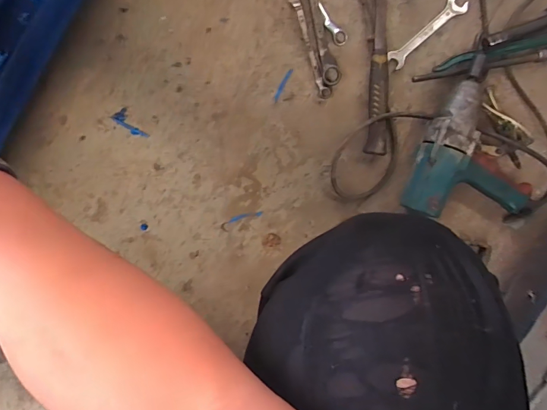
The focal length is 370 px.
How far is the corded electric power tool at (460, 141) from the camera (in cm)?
66.2
